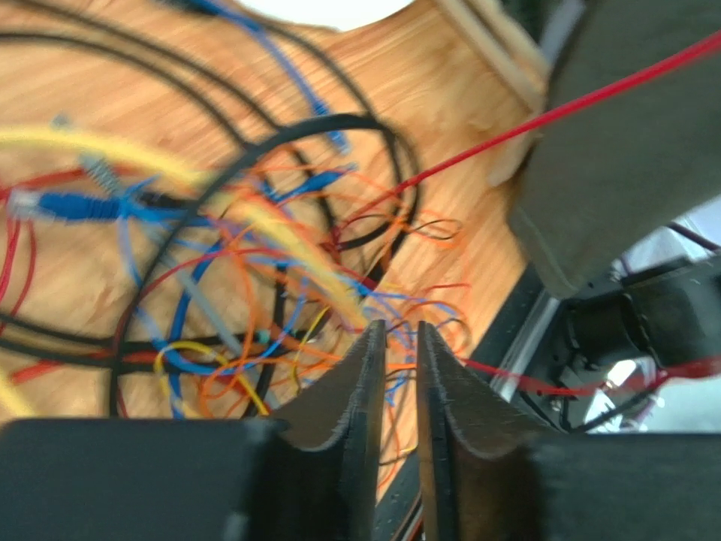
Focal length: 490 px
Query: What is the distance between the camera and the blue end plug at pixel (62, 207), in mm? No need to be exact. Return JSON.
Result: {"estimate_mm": 260}
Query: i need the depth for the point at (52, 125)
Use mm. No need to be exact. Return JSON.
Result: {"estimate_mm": 294}
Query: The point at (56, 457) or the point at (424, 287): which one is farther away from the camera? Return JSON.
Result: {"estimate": "point at (424, 287)"}
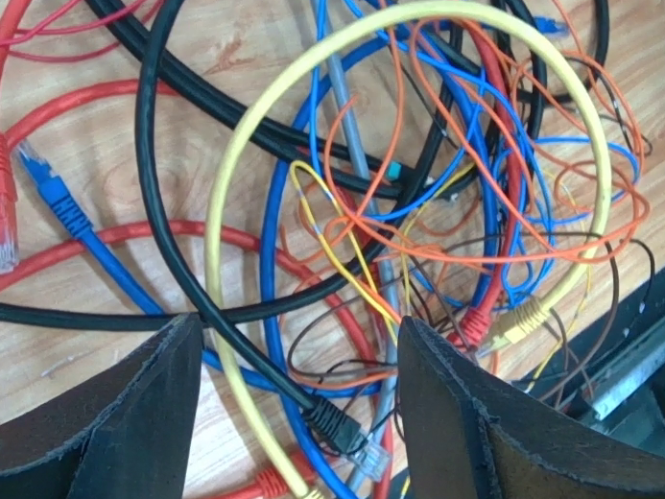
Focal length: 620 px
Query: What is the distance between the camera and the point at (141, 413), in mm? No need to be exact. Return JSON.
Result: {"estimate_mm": 92}
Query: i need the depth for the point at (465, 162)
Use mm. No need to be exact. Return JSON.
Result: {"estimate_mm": 297}
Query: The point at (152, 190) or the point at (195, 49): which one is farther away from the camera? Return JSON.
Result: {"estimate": "point at (195, 49)"}
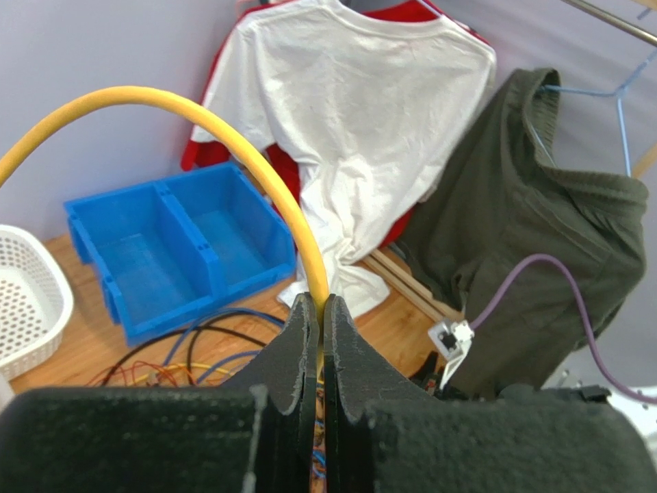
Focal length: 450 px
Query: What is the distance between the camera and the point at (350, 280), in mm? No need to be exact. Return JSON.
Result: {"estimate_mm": 836}
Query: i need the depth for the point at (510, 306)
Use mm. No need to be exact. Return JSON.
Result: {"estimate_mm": 644}
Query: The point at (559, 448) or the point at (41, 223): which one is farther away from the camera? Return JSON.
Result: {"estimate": "point at (41, 223)"}
